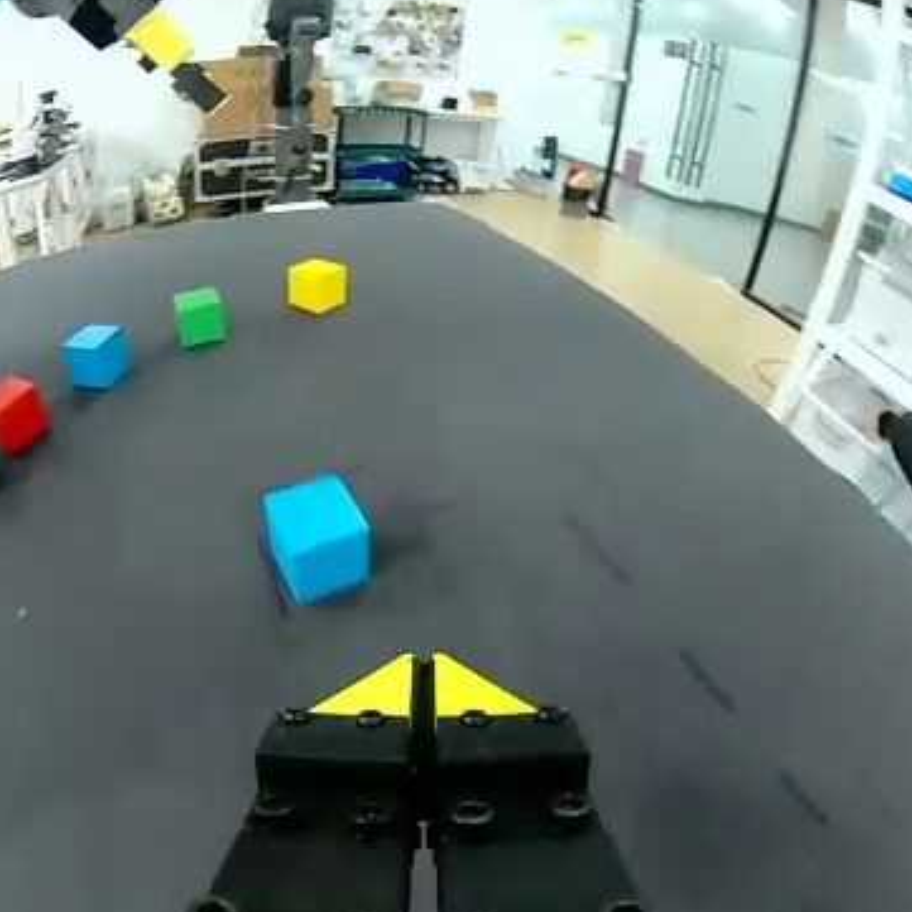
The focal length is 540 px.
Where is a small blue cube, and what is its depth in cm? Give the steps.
Location: (317, 524)
Edge pixels: (302, 482), (338, 593)
Apparent span = sqrt((338 - 302)**2 + (593 - 482)**2) = 117 px
Physical span ~ 4.3 cm
Distance from the camera = focal length * physical span / apparent span = 540 * 4.3 / 117 = 19.8 cm
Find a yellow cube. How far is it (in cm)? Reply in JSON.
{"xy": [317, 284], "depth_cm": 35.9}
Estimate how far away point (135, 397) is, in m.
0.275
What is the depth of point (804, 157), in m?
2.231
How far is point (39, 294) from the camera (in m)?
0.386
